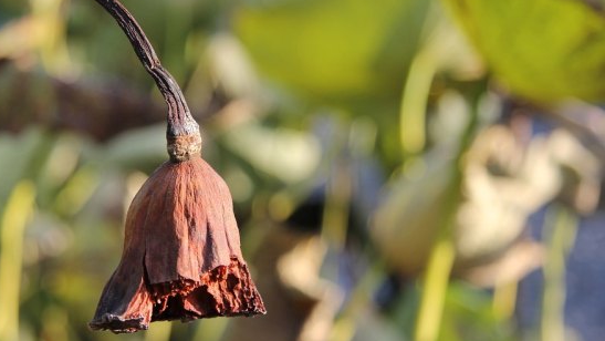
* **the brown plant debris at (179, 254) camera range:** 93.1 centimetres
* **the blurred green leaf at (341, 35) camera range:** 199.5 centimetres
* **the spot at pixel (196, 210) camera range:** 93.5 centimetres
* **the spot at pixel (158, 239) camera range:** 93.6 centimetres
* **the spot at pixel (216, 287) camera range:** 94.5 centimetres
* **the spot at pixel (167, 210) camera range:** 93.5 centimetres
